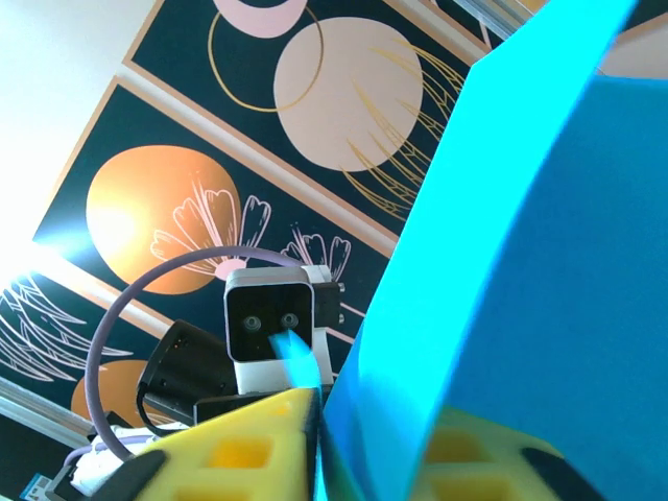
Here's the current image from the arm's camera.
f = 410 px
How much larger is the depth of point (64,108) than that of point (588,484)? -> ~607mm
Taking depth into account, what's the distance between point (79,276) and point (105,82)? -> ~324mm
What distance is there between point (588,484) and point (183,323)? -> ~273mm
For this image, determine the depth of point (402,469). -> ~57mm
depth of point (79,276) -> ~702mm
